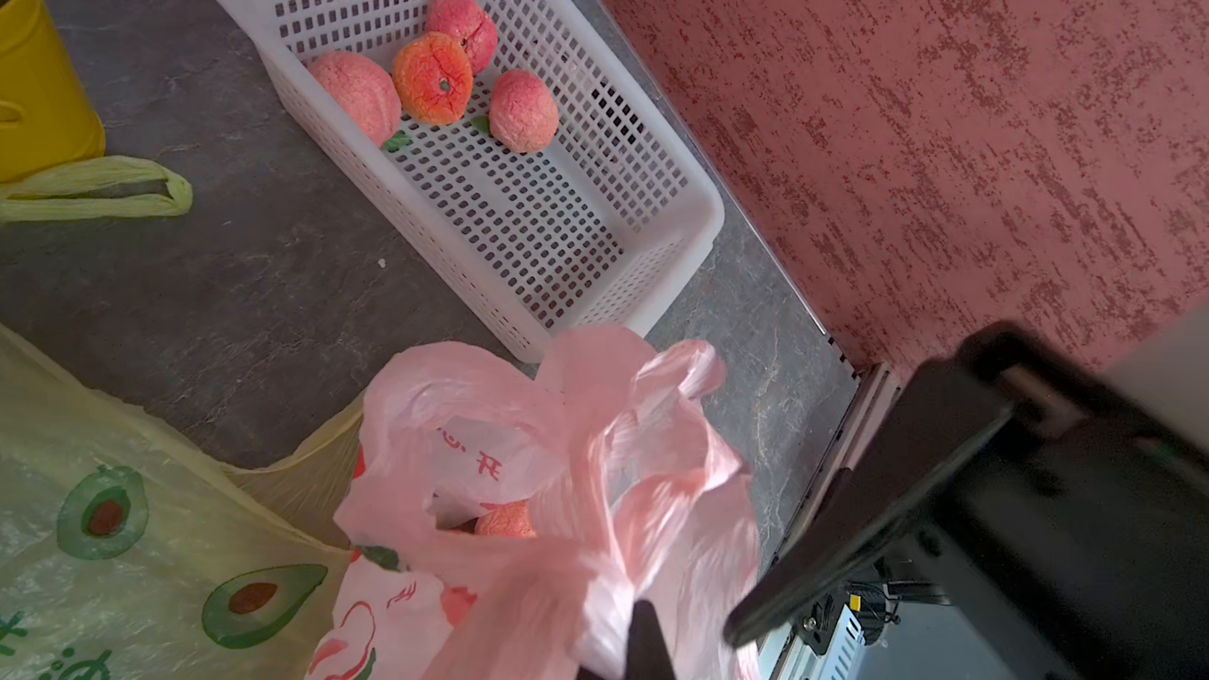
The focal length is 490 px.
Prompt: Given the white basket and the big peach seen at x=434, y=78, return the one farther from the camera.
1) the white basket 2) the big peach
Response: 1

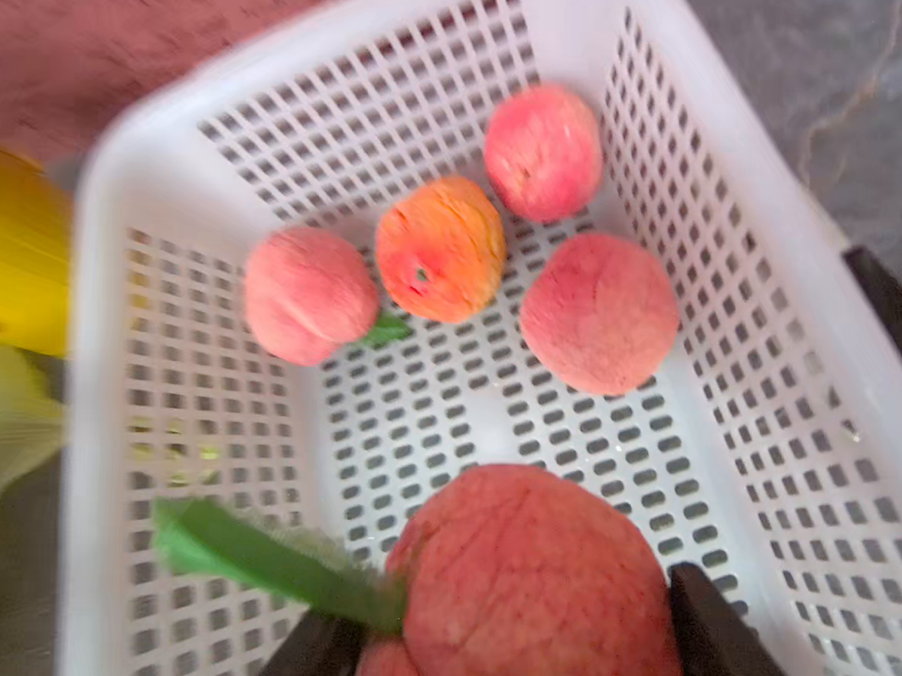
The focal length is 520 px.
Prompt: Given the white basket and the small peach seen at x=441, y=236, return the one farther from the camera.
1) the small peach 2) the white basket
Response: 1

